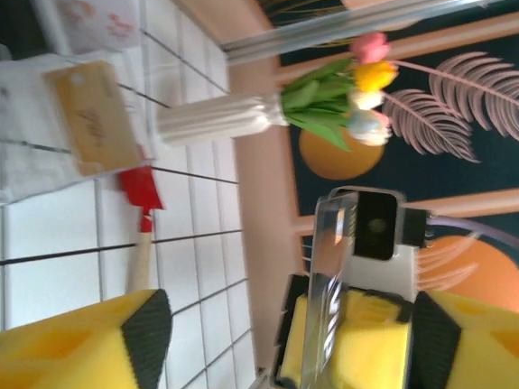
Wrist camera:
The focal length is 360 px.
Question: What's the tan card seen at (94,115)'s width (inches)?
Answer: Close to 2.2 inches.

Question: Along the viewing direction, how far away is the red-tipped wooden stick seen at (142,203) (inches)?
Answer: 16.2 inches, roughly.

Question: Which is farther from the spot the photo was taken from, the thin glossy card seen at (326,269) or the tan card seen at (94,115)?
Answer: The tan card is further.

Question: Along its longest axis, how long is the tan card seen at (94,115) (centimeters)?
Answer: It's 9.1 centimeters long.

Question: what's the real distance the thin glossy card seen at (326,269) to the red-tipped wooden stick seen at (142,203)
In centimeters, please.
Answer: Estimated: 34.7 centimeters.

